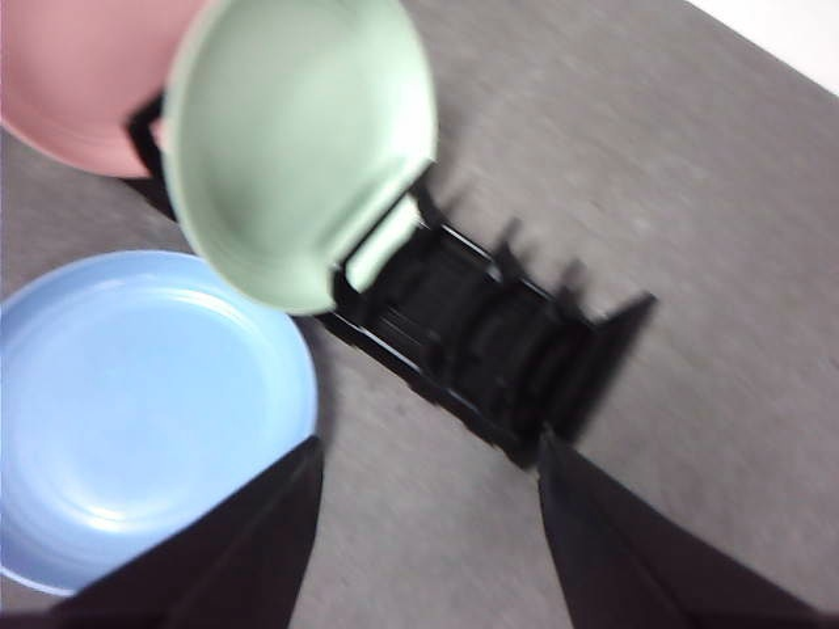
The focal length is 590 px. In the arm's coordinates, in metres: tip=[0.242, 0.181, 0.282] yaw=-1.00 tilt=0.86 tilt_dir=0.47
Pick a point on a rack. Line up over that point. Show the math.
Rack: pixel (498, 341)
Where the gripper would land: (372, 565)
Gap right in the picture ≈ 0.079 m
Gap up in the picture ≈ 0.144 m
Picture right, in the arm's axes = (cos(yaw), sin(yaw)) = (cos(-1.00), sin(-1.00)) = (0.540, -0.841)
Picture up, in the arm's axes = (-sin(yaw), cos(yaw)) = (0.841, 0.540)
Move = gap right * picture right + gap up * picture up = 0.079 * (0.540, -0.841) + 0.144 * (0.841, 0.540) = (0.164, 0.011) m
Goal = tip + move = (0.242, 0.181) + (0.164, 0.011) = (0.406, 0.192) m
Distance to move = sqrt(0.164^2 + 0.011^2) = 0.164 m
Lined up before the move (within 0.02 m)? 0.164 >= 0.02, so no
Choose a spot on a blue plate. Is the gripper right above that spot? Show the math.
Blue plate: pixel (146, 408)
Where the gripper would land: (372, 565)
Gap right in the picture ≈ -0.144 m
Gap up in the picture ≈ 0.085 m
Picture right, in the arm's axes = (cos(yaw), sin(yaw)) = (cos(-1.00), sin(-1.00)) = (0.540, -0.841)
Picture up, in the arm's axes = (-sin(yaw), cos(yaw)) = (0.841, 0.540)
Move = gap right * picture right + gap up * picture up = -0.144 * (0.540, -0.841) + 0.085 * (0.841, 0.540) = (-0.006, 0.167) m
Goal = tip + move = (0.242, 0.181) + (-0.006, 0.167) = (0.236, 0.348) m
Distance to move = sqrt((-0.006)^2 + 0.167^2) = 0.167 m
Lined up (within 0.02 m)? 0.167 >= 0.02, so no
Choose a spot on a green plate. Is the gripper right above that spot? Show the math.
Green plate: pixel (303, 131)
Where the gripper would land: (372, 565)
Gap right in the picture ≈ -0.060 m
Gap up in the picture ≈ 0.237 m
Picture right, in the arm's axes = (cos(yaw), sin(yaw)) = (cos(-1.00), sin(-1.00)) = (0.540, -0.841)
Picture up, in the arm's axes = (-sin(yaw), cos(yaw)) = (0.841, 0.540)
Move = gap right * picture right + gap up * picture up = -0.060 * (0.540, -0.841) + 0.237 * (0.841, 0.540) = (0.167, 0.178) m
Goal = tip + move = (0.242, 0.181) + (0.167, 0.178) = (0.409, 0.359) m
Distance to move = sqrt(0.167^2 + 0.178^2) = 0.244 m
Lined up (within 0.02 m)? 0.244 >= 0.02, so no
